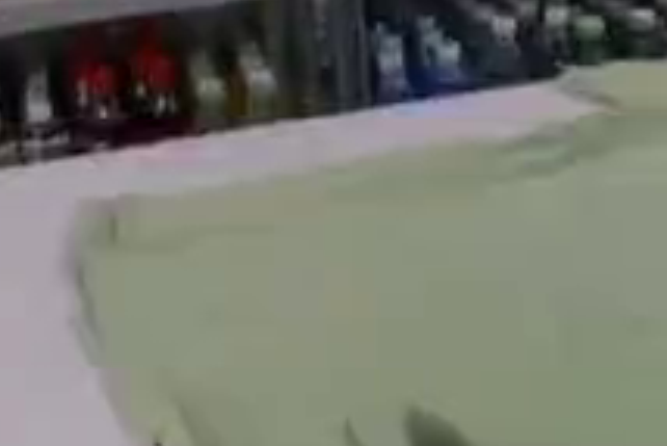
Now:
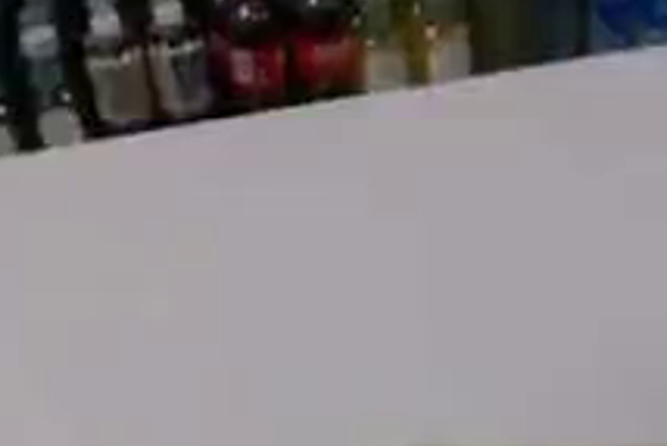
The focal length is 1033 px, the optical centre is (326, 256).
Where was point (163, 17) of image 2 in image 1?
[35, 115]
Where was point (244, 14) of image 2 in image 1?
[104, 113]
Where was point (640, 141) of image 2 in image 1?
[321, 159]
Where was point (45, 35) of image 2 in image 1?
out of view
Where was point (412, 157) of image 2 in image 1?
[187, 170]
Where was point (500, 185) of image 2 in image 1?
[235, 182]
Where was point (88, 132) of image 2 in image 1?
out of view
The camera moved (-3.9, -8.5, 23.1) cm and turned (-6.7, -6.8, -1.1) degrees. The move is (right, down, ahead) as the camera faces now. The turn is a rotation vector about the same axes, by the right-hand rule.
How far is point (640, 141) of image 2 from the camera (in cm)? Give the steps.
Match in image 1: (321, 159)
Lens distortion: small
Corrected for the turn = (321, 159) rotated by (6.7, 6.8, 1.1) degrees = (448, 35)
Parallax in x = 448 − 640 = -192 px
Pixels from centre = 448 − 326 = 122 px
Depth = (focal length × move right − pixels from centre × move ahead) / parallax = (1033 × (-3.9) − 122 × 23.1) / (-192) = (-4028.7 − 2818.2) / (-192) = -6846.9 / (-192) = 35.7 cm
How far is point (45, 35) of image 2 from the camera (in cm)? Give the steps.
Match in image 1: out of view, so can't triangulate
Depth by eye ≈ 109.1 cm
